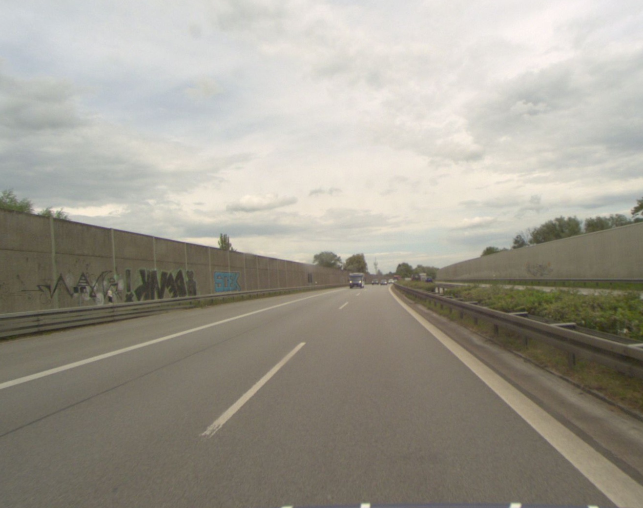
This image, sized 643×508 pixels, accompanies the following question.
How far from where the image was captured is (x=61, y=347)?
12583mm

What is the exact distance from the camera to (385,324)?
15353 mm

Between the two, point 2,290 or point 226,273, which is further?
point 226,273

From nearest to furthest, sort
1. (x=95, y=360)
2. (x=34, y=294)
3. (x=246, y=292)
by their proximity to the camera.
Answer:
(x=95, y=360)
(x=34, y=294)
(x=246, y=292)

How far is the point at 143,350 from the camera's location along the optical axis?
11.4m

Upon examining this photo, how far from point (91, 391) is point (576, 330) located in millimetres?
7633

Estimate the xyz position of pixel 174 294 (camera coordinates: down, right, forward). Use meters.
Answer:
(2.52, -8.73, 27.89)

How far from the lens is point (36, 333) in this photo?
14.5 meters

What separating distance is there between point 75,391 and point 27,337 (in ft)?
28.4

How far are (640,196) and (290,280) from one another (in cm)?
5496

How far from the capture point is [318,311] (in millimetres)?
22118

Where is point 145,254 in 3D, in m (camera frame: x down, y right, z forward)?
(0.16, -9.27, 25.06)

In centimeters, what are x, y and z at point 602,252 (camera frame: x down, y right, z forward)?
(-15, 2308, 3413)

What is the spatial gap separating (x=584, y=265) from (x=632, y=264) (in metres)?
7.41

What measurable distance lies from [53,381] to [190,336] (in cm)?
588

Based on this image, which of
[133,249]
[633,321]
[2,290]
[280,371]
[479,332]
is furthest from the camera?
[133,249]

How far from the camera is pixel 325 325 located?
15.7m

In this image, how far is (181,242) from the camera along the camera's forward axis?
29.5m

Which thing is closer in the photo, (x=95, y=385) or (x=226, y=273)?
(x=95, y=385)

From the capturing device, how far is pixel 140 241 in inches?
976

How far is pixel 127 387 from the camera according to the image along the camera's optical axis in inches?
292

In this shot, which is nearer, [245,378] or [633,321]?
[633,321]

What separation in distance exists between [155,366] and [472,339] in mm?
7358
